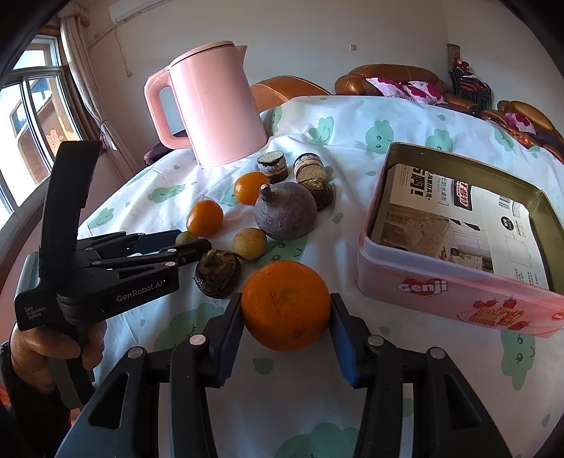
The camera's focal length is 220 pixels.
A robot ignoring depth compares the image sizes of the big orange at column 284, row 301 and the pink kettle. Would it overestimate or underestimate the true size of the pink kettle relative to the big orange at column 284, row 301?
Underestimate

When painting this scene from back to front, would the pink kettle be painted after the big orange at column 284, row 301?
No

